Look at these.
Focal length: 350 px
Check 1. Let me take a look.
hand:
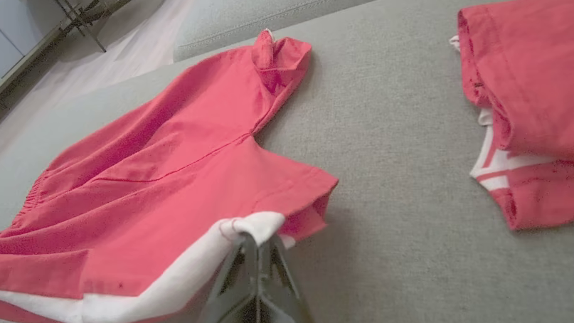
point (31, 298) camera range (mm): 195
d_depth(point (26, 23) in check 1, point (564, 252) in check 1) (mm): 2038
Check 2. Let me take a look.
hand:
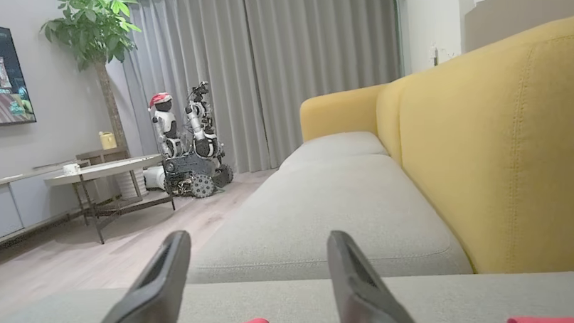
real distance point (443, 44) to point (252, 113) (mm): 2226
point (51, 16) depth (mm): 3104
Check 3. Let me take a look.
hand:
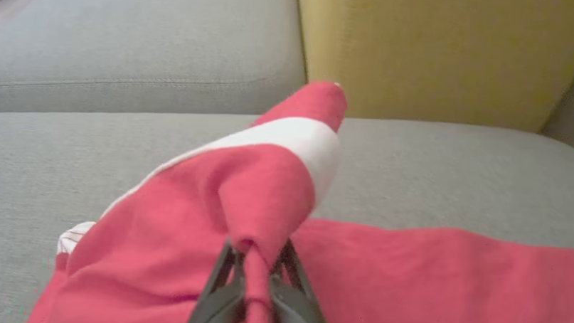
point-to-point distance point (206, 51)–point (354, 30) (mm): 223
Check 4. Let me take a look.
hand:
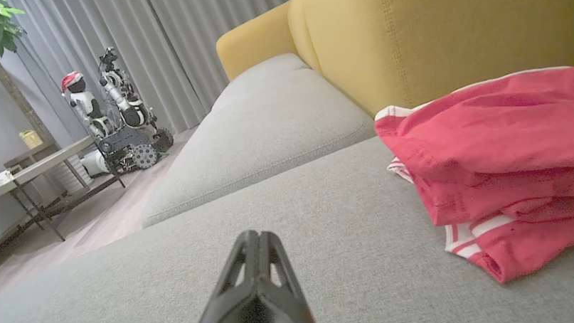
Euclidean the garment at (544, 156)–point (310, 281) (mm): 169
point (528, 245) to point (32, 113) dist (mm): 3821
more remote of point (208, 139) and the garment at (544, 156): point (208, 139)
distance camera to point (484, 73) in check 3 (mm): 450
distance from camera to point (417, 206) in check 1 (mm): 210
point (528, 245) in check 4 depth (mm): 218
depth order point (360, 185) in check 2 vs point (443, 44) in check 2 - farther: point (443, 44) in check 2
